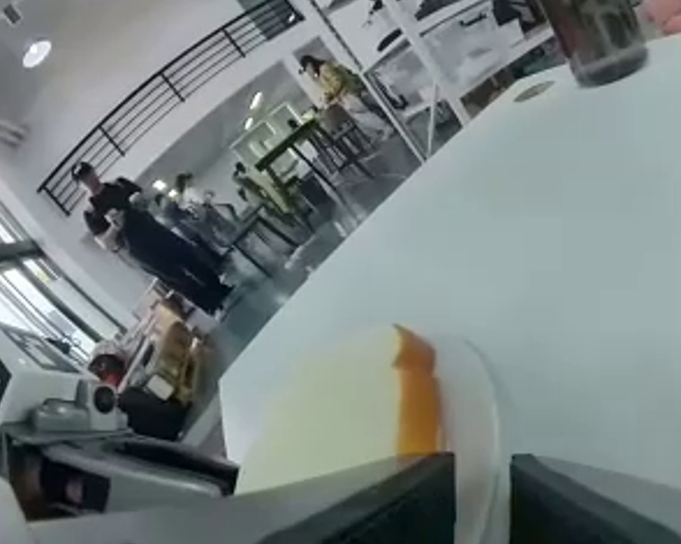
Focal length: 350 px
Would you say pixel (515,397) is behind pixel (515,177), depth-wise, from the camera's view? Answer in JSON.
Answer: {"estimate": false}
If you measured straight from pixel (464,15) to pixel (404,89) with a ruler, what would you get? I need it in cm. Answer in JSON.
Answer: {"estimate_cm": 57.3}
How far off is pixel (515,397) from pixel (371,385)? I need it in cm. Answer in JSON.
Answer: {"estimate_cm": 5.9}
